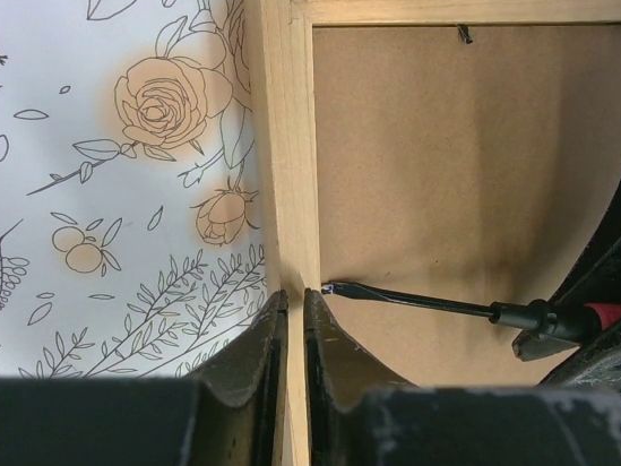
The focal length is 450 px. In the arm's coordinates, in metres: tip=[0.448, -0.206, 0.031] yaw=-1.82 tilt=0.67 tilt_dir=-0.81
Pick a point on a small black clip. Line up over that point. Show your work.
Small black clip: pixel (464, 29)
Spot straight below the gripper: (277, 285)
Error right in the picture ~ 0.071 m
Error up in the picture ~ 0.089 m
Picture right, in the arm's axes = (cos(yaw), sin(yaw)) = (cos(-1.82), sin(-1.82)) = (-0.247, -0.969)
Picture up, in the arm's axes = (-sin(yaw), cos(yaw)) = (0.969, -0.247)
Move = error right * picture right + error up * picture up = 0.071 * (-0.247, -0.969) + 0.089 * (0.969, -0.247) = (0.069, -0.091) m
New position = tip + move = (0.448, -0.206) + (0.069, -0.091) = (0.517, -0.297) m
Length of the move = sqrt(0.069**2 + (-0.091)**2) = 0.114 m
Lined up before moving (within 0.02 m)? 0.114 >= 0.02, so no
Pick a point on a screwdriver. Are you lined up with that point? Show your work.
Screwdriver: pixel (569, 324)
Spot straight below the gripper: (277, 285)
Error right in the picture ~ 0.118 m
Error up in the picture ~ -0.025 m
Picture right, in the arm's axes = (cos(yaw), sin(yaw)) = (cos(-1.82), sin(-1.82)) = (-0.247, -0.969)
Picture up, in the arm's axes = (-sin(yaw), cos(yaw)) = (0.969, -0.247)
Move = error right * picture right + error up * picture up = 0.118 * (-0.247, -0.969) + (-0.025) * (0.969, -0.247) = (-0.053, -0.108) m
New position = tip + move = (0.448, -0.206) + (-0.053, -0.108) = (0.395, -0.314) m
Length of the move = sqrt((-0.053)**2 + (-0.108)**2) = 0.120 m
Lined up (within 0.02 m)? 0.120 >= 0.02, so no
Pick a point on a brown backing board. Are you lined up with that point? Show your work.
Brown backing board: pixel (471, 160)
Spot straight below the gripper: (277, 285)
Error right in the picture ~ 0.084 m
Error up in the picture ~ 0.042 m
Picture right, in the arm's axes = (cos(yaw), sin(yaw)) = (cos(-1.82), sin(-1.82)) = (-0.247, -0.969)
Picture up, in the arm's axes = (-sin(yaw), cos(yaw)) = (0.969, -0.247)
Move = error right * picture right + error up * picture up = 0.084 * (-0.247, -0.969) + 0.042 * (0.969, -0.247) = (0.020, -0.092) m
New position = tip + move = (0.448, -0.206) + (0.020, -0.092) = (0.468, -0.298) m
Length of the move = sqrt(0.020**2 + (-0.092)**2) = 0.094 m
Lined up (within 0.02 m)? 0.094 >= 0.02, so no
